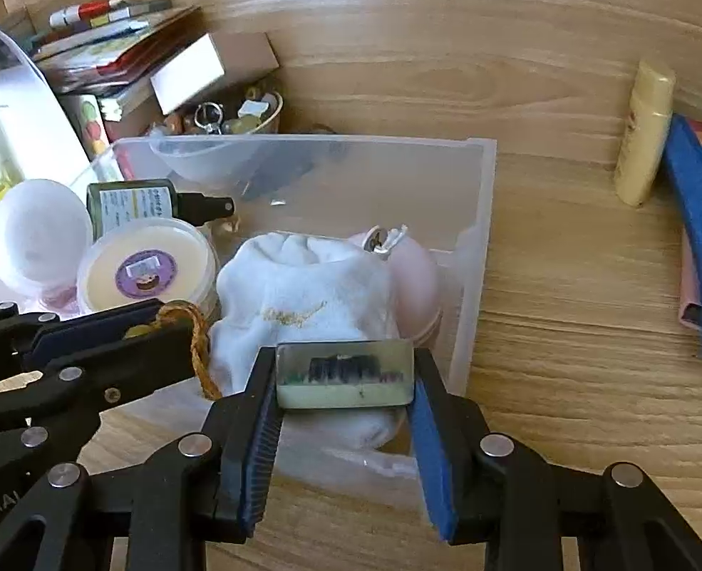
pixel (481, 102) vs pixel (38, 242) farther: pixel (481, 102)
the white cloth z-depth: 14 centimetres
